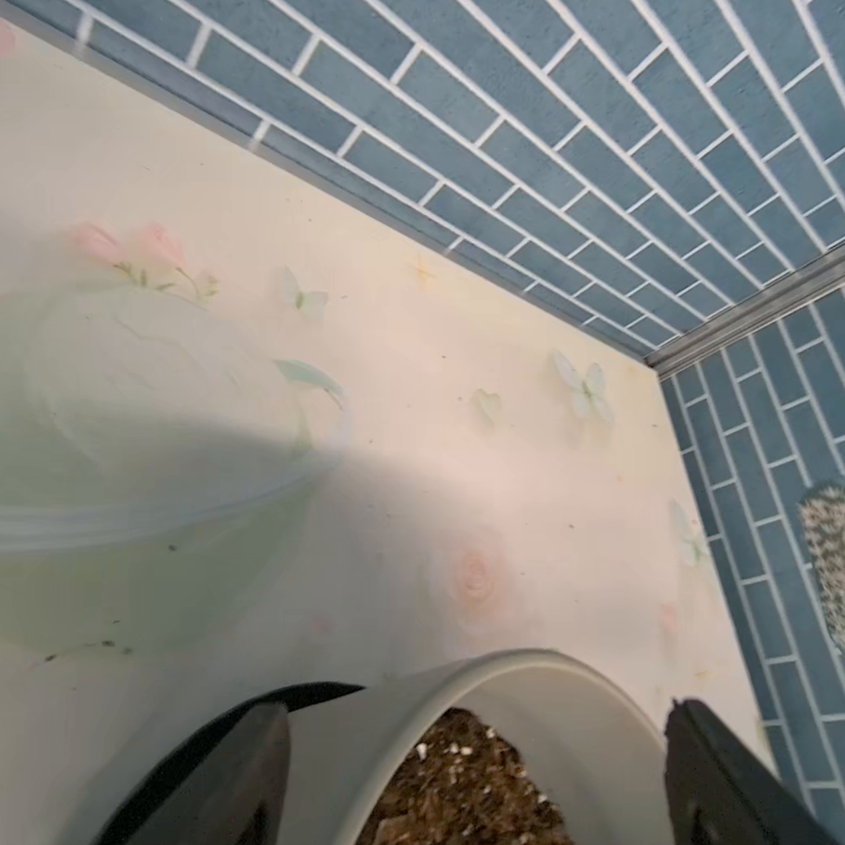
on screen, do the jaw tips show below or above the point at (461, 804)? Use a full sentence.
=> In the image, the jaw tips are above the point at (461, 804).
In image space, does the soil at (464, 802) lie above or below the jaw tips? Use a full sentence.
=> In the image, the soil at (464, 802) is below the jaw tips.
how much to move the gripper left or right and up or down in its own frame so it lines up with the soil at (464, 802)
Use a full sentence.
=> To center the soil at (464, 802) on the tool axis, the gripper moves 0.5 cm left and 15.8 cm down.
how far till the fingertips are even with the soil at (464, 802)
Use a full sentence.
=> The forward offset of the soil at (464, 802) from the gripper's fingertips along the gripper's axis is 7.3 cm.
